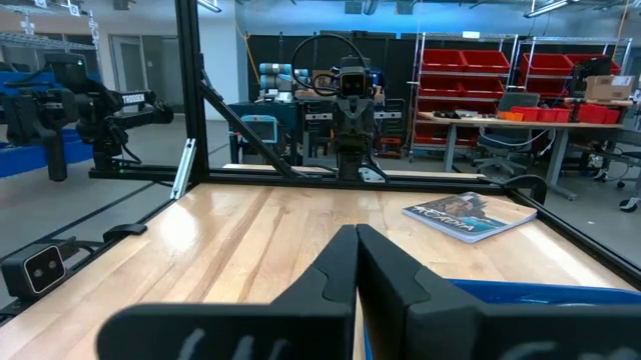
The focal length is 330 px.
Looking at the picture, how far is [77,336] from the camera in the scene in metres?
0.310

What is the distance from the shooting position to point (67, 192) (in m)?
3.051

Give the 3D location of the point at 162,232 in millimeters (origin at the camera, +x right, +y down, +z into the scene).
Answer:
(-259, 83, 523)

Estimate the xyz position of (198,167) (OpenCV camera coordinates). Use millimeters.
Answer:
(-288, -33, 756)

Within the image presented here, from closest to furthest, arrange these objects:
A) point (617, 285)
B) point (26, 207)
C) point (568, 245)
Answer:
1. point (617, 285)
2. point (568, 245)
3. point (26, 207)

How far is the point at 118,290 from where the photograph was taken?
37.9 cm

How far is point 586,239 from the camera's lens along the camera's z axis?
0.505 metres

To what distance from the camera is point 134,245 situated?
0.479 m

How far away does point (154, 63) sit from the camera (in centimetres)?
487.8

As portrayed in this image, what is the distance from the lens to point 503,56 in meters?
3.770

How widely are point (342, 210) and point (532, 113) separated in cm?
322.7

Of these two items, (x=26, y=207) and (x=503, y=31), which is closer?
(x=26, y=207)

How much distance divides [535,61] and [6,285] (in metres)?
4.794

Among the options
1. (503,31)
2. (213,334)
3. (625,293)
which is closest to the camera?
(213,334)

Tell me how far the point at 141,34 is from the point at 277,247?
5.518 metres

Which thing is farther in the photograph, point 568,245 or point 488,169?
point 488,169

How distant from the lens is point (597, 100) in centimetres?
324.6

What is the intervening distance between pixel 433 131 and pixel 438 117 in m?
0.816

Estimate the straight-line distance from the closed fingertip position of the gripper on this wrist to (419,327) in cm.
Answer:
5.7

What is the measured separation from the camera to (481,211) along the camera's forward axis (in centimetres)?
62.2

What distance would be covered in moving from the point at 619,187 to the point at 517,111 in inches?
61.79

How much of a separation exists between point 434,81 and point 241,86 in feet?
9.046

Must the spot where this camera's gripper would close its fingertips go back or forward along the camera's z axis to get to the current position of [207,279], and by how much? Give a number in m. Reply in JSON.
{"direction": "forward", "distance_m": 0.297}

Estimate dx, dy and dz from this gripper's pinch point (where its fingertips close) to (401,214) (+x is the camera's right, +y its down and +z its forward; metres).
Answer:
(0.142, 0.045, 0.512)

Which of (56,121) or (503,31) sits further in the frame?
(503,31)

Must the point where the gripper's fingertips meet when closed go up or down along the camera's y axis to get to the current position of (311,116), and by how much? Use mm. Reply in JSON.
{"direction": "up", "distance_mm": 140}

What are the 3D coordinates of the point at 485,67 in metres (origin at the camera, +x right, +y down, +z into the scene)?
(1.900, -1.327, 3.734)
